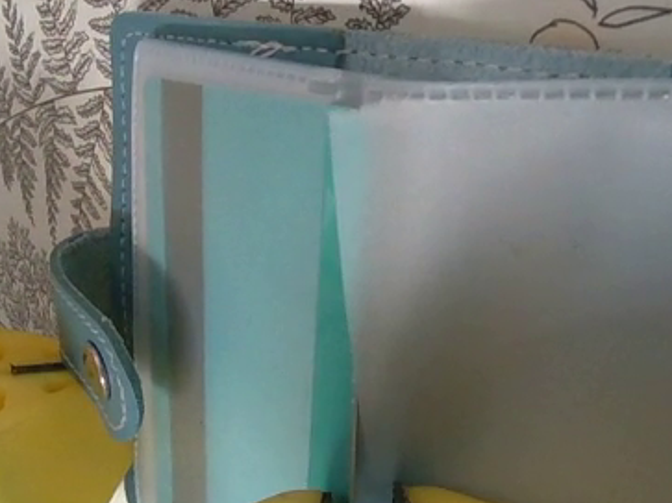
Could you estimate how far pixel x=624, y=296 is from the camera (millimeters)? 68 millimeters
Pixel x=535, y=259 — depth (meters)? 0.073 meters
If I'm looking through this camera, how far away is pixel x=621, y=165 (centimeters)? 6.6 centimeters
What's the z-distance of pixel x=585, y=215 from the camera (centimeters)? 6.9 centimeters
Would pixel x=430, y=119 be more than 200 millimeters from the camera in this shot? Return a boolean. false
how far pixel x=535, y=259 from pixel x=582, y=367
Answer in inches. 0.5 inches
